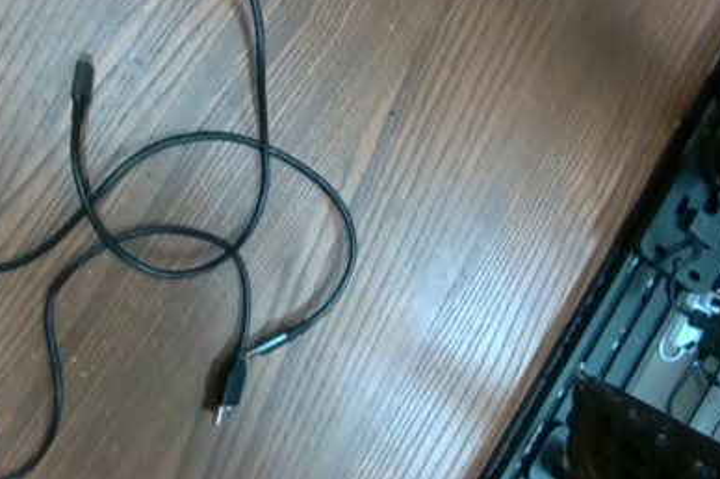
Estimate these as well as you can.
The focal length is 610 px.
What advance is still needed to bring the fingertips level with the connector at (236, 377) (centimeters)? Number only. 21.4
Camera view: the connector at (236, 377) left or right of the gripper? left
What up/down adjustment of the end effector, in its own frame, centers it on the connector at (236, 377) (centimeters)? 19.5 down
